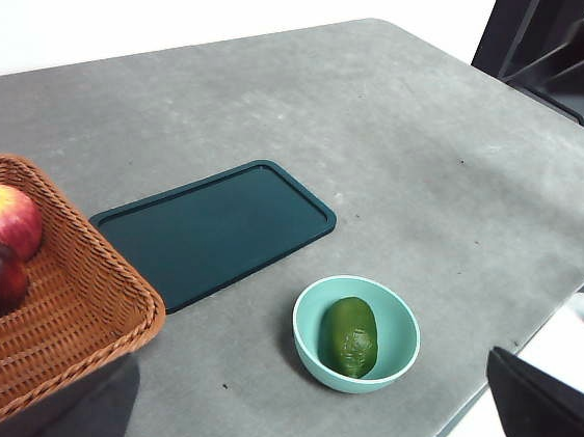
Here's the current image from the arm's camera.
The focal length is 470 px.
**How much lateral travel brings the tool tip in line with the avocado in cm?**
3.1 cm right

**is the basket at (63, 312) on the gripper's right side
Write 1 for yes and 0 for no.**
0

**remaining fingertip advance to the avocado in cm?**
27.9 cm

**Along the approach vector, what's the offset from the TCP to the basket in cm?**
29.2 cm

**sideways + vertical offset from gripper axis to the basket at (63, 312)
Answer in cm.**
23.8 cm left, 14.1 cm down

